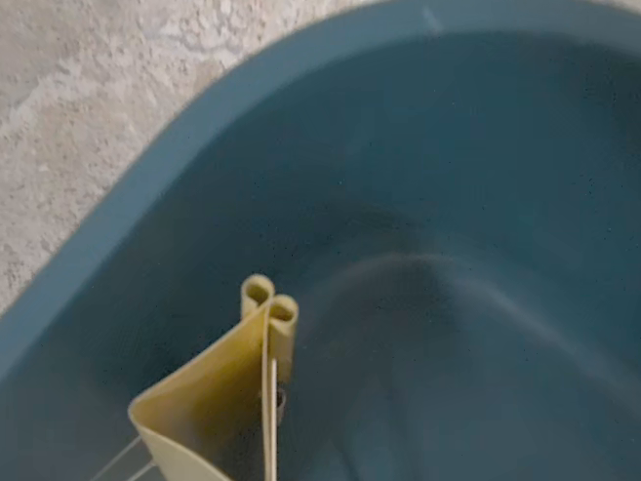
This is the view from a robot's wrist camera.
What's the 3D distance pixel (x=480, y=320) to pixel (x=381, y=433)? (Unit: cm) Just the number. 3.0
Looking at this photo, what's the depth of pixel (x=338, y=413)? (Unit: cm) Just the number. 13.3
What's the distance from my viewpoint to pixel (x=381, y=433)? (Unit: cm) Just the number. 13.2
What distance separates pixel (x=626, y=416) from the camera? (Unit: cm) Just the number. 13.1
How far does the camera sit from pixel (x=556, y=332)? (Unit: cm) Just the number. 13.5
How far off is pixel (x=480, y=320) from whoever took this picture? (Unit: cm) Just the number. 13.7
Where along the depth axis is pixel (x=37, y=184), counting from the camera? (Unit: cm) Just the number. 15.0
